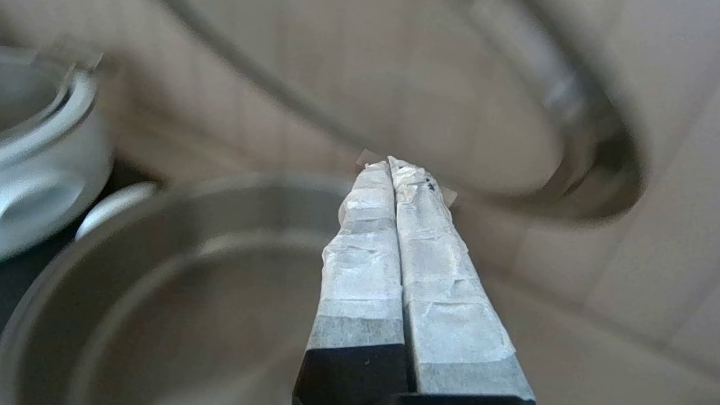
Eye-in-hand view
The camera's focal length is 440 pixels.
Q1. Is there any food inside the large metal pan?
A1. No, it looks empty.

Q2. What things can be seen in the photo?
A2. Gripper fingers wrapped in pale tape, a wide metal pan, a white pot, a blurred shiny round-rimmed object, a tiled wall.

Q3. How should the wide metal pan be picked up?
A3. By its handle, keeping it level.

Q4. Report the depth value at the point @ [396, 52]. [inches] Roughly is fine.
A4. 16 inches

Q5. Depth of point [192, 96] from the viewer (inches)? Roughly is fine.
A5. 24 inches

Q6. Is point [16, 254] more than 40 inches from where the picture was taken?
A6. no

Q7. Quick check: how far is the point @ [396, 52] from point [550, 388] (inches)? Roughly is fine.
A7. 13 inches

